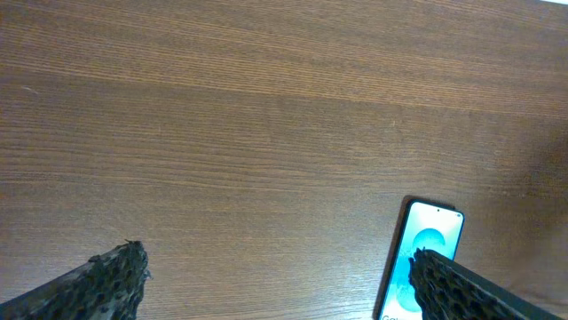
Question: For the phone at pixel (432,221), what's the left/right correction for the gripper in cm? A rough figure will do. Answer in a sentence.
Answer: Centering the tool tip on the phone at pixel (432,221) calls for a sideways translation of 18 cm to the right.

Question: How far should the end effector advance along its axis to be level with the phone at pixel (432,221) in cm? A rough figure will do. Answer in a sentence.
Answer: In the gripper's forward direction, the gap from the tips to the phone at pixel (432,221) measures 21 cm.

